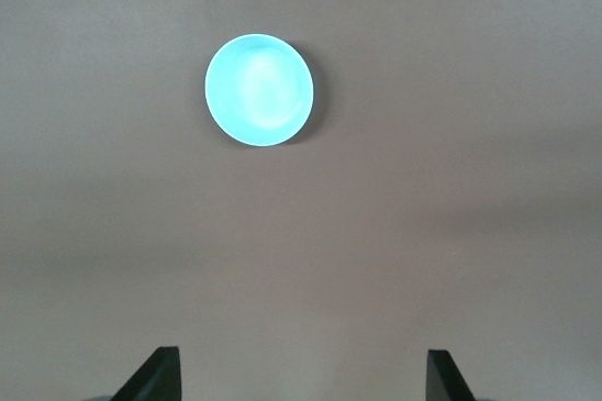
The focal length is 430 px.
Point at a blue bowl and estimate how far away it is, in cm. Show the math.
Pixel: (258, 91)
Edges: (259, 34), (259, 146)
Apparent size = 146 - 34 = 112 px
Actual size ≈ 12.3 cm
Depth = focal length * actual size / apparent size = 430 * 12.3 / 112 = 47.2 cm
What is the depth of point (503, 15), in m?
0.47
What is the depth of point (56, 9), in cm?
48.3
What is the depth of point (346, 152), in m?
0.53
